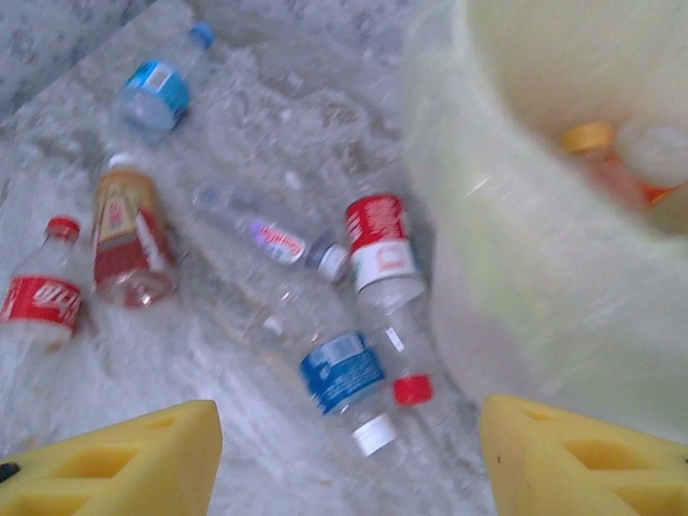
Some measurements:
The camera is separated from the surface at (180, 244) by 47.1 centimeters.
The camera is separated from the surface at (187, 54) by 59.0 centimeters.
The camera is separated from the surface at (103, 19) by 70.8 centimeters.
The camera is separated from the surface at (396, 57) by 59.1 centimeters.
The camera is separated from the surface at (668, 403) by 12.7 centimeters.
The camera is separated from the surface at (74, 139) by 56.5 centimeters.
